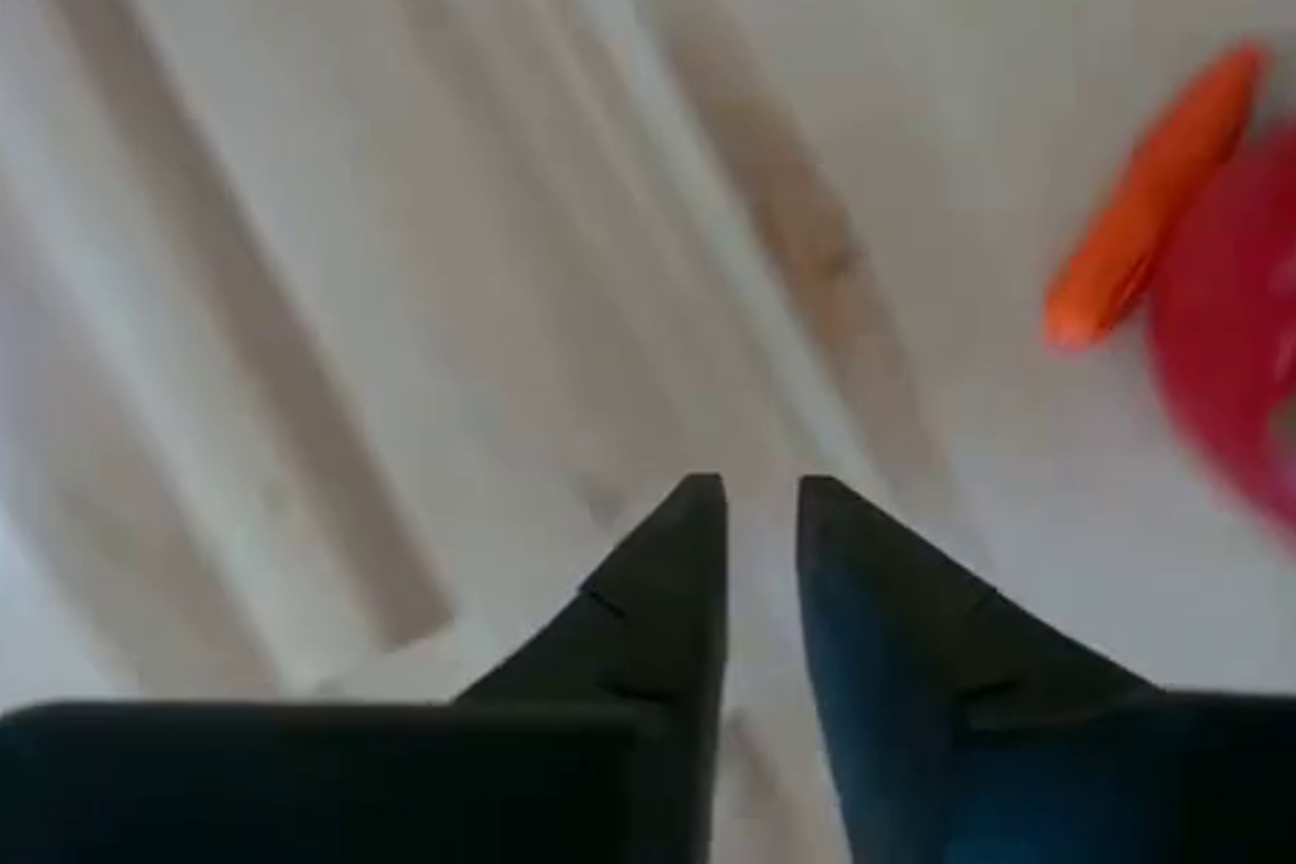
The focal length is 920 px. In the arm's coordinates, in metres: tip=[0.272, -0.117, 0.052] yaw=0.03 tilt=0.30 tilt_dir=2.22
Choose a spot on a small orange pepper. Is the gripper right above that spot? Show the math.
Small orange pepper: pixel (1184, 148)
Going straight down, the gripper lands at: (800, 432)
Offset right in the image ~ 0.061 m
Offset up in the image ~ 0.049 m
Image right, in the arm's axes = (cos(yaw), sin(yaw)) = (cos(0.03), sin(0.03)) = (1.000, 0.030)
Image up, in the arm's axes = (-sin(yaw), cos(yaw)) = (-0.030, 1.000)
Move = offset right * image right + offset up * image up = 0.061 * (1.000, 0.030) + 0.049 * (-0.030, 1.000) = (0.060, 0.051) m
New position = tip + move = (0.272, -0.117) + (0.060, 0.051) = (0.332, -0.066) m
Length of the move = sqrt(0.060**2 + 0.051**2) = 0.079 m
Lined up (within 0.02 m)? 0.079 >= 0.02, so no
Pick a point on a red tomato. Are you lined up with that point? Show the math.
Red tomato: pixel (1260, 317)
Going straight down, the gripper lands at: (800, 432)
Offset right in the image ~ 0.059 m
Offset up in the image ~ 0.024 m
Image right, in the arm's axes = (cos(yaw), sin(yaw)) = (cos(0.03), sin(0.03)) = (1.000, 0.030)
Image up, in the arm's axes = (-sin(yaw), cos(yaw)) = (-0.030, 1.000)
Move = offset right * image right + offset up * image up = 0.059 * (1.000, 0.030) + 0.024 * (-0.030, 1.000) = (0.058, 0.026) m
New position = tip + move = (0.272, -0.117) + (0.058, 0.026) = (0.330, -0.091) m
Length of the move = sqrt(0.058**2 + 0.026**2) = 0.064 m
Lined up (within 0.02 m)? 0.064 >= 0.02, so no
